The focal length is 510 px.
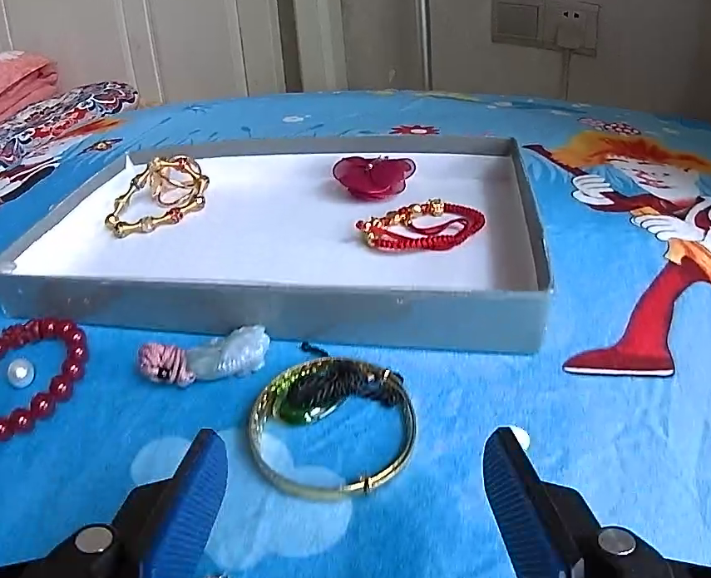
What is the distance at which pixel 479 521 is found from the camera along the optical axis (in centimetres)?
14.3

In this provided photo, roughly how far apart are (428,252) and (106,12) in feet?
3.616

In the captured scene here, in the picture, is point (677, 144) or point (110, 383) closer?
point (110, 383)

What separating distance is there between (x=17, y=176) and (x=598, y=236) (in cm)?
53.6

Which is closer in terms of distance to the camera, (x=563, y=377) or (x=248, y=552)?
(x=248, y=552)

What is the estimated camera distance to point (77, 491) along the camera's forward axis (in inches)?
6.24

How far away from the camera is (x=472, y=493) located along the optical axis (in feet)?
0.498

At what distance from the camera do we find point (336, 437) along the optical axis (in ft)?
0.576

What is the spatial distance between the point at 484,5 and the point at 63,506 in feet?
2.756

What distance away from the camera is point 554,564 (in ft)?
0.228

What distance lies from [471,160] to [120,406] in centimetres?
25.2

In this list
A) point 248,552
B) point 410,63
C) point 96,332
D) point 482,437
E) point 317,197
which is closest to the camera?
point 248,552

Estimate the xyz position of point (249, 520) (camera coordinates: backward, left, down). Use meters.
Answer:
(-0.149, 0.034, 0.073)

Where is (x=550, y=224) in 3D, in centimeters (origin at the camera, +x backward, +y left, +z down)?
(-28.6, -11.4, -3.9)

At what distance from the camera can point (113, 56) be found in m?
1.013

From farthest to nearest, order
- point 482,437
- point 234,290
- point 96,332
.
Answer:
point 96,332
point 234,290
point 482,437

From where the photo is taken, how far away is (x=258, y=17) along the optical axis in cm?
83.8

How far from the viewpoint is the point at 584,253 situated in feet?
0.848

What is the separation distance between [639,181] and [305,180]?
0.786 feet

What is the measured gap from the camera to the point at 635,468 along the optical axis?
0.492 feet

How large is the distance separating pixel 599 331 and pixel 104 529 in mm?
203

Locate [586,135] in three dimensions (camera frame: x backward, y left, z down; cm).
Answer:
(-40.7, -20.3, -13.8)
